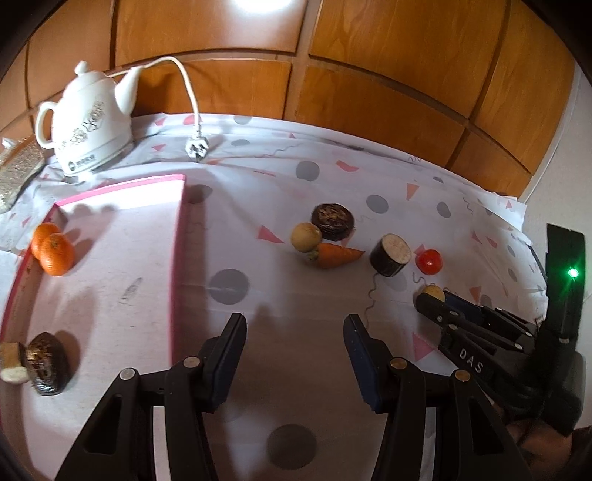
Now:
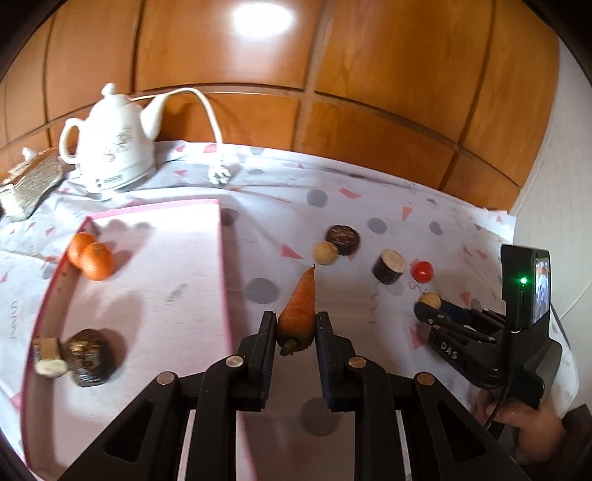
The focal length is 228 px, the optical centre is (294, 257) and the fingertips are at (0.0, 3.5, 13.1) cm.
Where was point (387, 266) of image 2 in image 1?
[388, 255]
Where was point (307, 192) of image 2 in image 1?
[297, 164]
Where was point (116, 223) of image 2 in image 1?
[82, 208]
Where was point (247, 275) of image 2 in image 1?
[213, 263]
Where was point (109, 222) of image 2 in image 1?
[75, 208]
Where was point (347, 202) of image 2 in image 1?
[343, 176]
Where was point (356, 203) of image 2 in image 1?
[353, 177]
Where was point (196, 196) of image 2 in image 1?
[167, 172]
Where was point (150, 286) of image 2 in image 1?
[107, 281]
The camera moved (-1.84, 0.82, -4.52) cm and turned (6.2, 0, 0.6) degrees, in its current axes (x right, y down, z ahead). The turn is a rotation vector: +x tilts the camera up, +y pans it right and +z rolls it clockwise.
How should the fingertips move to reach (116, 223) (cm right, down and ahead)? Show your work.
Match in image 1: (82, 208)
Lens distortion: too large to triangulate
Depth by eye ≈ 21.8 cm
Right of the camera ≈ -22.1 cm
Down from the camera ≈ -4.3 cm
From the fingertips = (right, down, depth) - fingertips = (-22.1, -4.3, 21.8) - (0.0, 3.5, 13.1) = (-22.1, -7.8, 8.7) cm
Would the fingertips close on that exact spot? no
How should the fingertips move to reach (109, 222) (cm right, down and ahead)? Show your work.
Match in image 1: (75, 208)
Lens distortion: too large to triangulate
Depth by eye ≈ 21.3 cm
Right of the camera ≈ -23.2 cm
Down from the camera ≈ -4.4 cm
From the fingertips = (right, down, depth) - fingertips = (-23.2, -4.4, 21.3) - (0.0, 3.5, 13.1) = (-23.2, -7.9, 8.2) cm
Would the fingertips close on that exact spot? no
